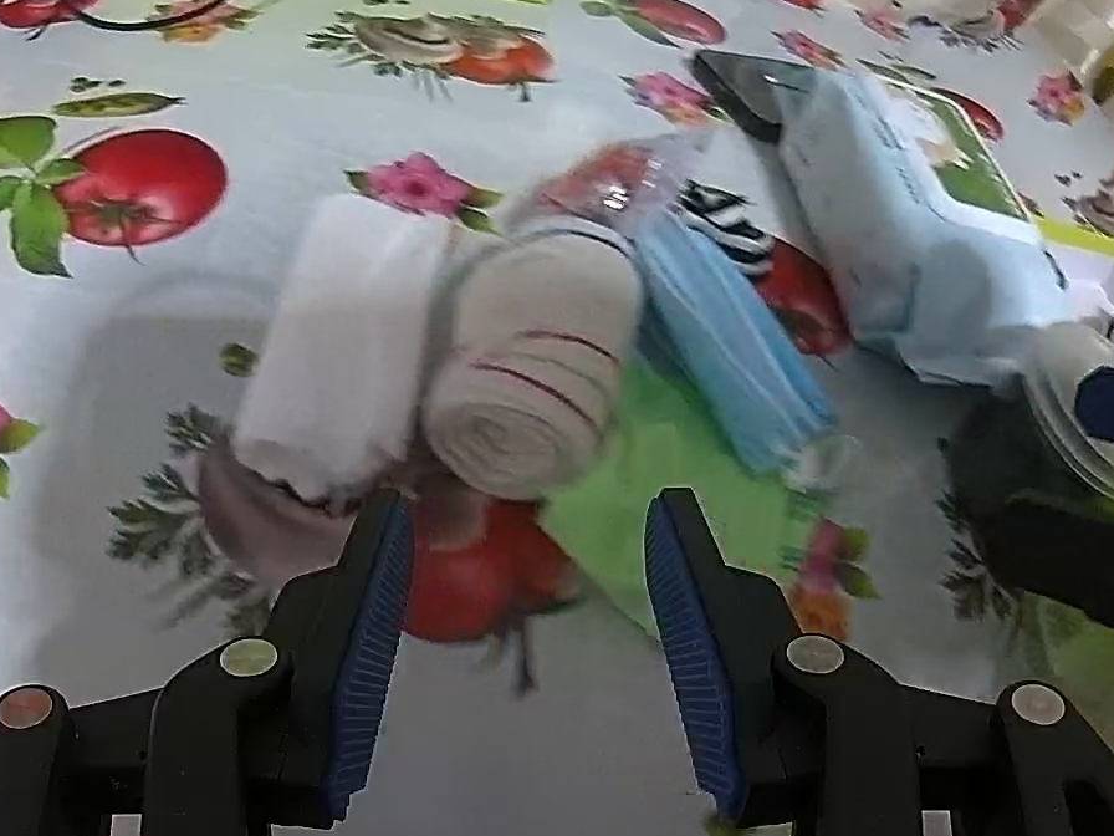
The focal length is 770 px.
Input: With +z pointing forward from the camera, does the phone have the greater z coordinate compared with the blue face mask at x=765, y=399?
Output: Yes
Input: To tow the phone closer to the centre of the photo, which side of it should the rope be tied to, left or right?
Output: Left
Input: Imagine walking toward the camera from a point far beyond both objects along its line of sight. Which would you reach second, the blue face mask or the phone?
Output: The blue face mask
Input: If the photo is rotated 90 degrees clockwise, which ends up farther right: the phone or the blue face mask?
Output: The phone
